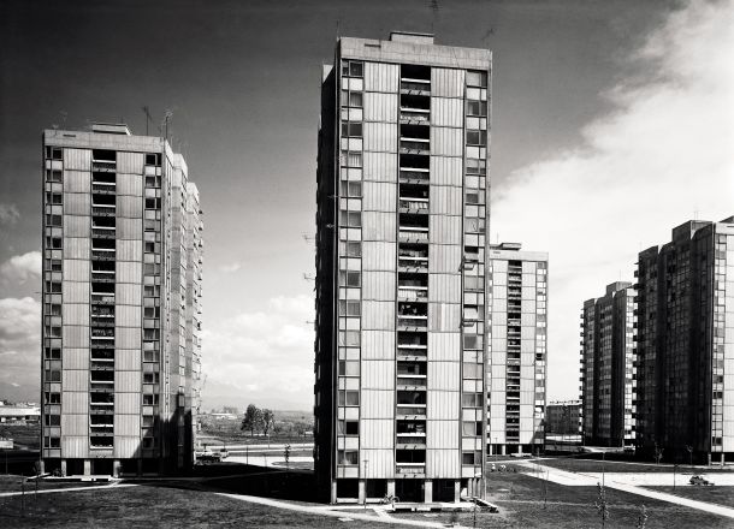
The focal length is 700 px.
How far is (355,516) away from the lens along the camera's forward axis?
75.8m

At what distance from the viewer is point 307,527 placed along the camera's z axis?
6956 centimetres

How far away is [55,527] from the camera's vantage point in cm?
6994

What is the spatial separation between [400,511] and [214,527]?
70.0 ft

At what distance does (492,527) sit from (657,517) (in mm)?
21666

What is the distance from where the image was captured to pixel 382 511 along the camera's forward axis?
79.0 meters

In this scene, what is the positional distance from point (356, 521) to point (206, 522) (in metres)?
15.4

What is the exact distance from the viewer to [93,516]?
249ft

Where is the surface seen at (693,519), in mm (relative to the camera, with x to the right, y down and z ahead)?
(36153, 28296, 78000)

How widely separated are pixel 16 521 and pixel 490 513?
50.4m

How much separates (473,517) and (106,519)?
3842cm

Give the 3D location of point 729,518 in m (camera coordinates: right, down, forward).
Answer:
(40.60, 28.48, 78.88)

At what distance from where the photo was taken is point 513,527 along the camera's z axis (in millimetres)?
70938

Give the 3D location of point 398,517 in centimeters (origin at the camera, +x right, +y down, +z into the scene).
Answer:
(343, 2727, 7588)

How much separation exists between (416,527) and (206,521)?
857 inches

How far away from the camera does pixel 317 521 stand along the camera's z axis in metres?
72.9

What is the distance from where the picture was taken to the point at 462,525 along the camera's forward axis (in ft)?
233

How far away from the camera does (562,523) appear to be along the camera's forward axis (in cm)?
7356
